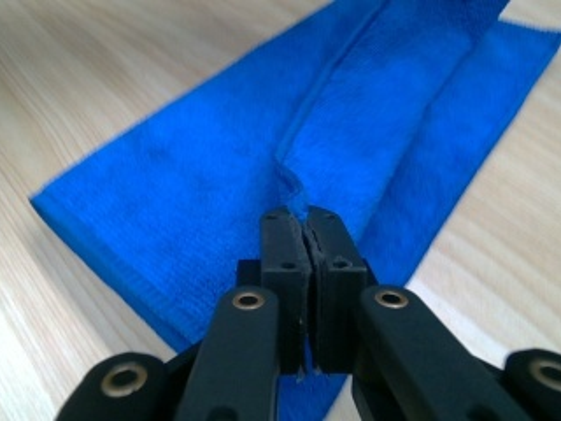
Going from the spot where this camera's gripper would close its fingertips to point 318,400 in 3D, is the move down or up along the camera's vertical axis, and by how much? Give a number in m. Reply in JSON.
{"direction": "down", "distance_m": 0.049}

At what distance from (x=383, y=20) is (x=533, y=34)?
0.111 m

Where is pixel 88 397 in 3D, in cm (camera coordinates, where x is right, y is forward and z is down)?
(-2.7, 5.2, 2.6)

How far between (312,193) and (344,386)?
0.081 metres

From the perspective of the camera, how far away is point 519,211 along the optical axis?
0.624ft

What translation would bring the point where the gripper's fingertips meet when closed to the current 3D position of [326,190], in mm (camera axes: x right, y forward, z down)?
(17, 61, -18)

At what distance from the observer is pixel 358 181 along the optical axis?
0.178 metres

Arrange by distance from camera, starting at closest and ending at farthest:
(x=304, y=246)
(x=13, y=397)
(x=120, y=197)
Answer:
(x=304, y=246), (x=13, y=397), (x=120, y=197)

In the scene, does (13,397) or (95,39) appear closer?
(13,397)

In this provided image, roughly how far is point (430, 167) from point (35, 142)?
194mm

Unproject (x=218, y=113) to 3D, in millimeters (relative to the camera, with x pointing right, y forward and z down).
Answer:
(-32, 193, -50)

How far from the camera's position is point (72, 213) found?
0.146m

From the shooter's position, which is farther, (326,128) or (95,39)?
(95,39)

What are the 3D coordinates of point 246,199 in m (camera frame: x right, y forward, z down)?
(-0.015, 0.170, -0.005)

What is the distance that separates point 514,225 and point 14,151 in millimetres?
238

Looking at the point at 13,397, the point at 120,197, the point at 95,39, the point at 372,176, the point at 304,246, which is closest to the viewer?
the point at 304,246

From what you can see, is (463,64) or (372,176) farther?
(463,64)

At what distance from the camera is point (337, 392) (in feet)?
0.389

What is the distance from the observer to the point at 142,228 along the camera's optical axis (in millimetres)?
152

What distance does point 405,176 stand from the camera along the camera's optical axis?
191mm

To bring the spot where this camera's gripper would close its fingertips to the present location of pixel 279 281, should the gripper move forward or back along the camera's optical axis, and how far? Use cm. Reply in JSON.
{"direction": "back", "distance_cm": 3.3}

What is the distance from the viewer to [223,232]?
0.525 feet

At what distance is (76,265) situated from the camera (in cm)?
14.5

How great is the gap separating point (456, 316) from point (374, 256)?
0.131 feet

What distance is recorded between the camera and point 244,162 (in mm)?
180

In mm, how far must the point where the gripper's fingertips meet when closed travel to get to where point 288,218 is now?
7
